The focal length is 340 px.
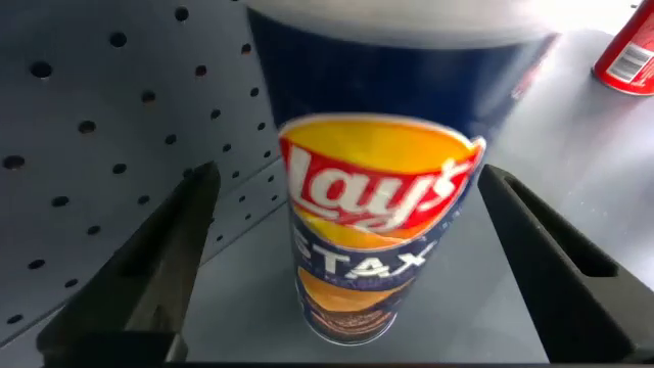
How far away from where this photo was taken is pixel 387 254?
100 millimetres

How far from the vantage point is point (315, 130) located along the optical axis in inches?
2.84

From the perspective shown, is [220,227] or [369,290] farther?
[220,227]

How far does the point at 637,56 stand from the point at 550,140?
0.398 feet

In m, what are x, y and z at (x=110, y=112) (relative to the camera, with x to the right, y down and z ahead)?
(-0.101, -0.036, 0.151)

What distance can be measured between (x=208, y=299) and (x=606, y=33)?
539mm

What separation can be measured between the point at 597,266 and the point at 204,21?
0.177 meters

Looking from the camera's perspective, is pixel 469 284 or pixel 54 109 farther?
pixel 469 284

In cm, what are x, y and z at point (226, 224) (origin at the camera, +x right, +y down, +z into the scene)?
(-7.6, 2.5, 24.2)

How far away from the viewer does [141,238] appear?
86 millimetres

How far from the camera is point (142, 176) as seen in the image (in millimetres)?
179

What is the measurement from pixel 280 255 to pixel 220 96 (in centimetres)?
11.9

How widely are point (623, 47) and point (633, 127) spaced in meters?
0.081

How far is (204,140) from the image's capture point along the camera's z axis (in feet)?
0.632

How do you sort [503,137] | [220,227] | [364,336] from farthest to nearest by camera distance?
[503,137], [220,227], [364,336]

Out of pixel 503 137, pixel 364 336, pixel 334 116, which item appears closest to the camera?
pixel 334 116

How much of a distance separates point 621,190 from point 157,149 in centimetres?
34.5

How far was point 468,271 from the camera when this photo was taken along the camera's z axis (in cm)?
23.0

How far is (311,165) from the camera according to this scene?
0.262ft

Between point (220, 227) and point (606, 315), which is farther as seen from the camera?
point (220, 227)

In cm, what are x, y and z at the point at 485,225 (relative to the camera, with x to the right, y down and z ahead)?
(11.9, 2.6, 25.2)

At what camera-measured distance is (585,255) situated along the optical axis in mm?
86

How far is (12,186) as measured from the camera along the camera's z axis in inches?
5.50
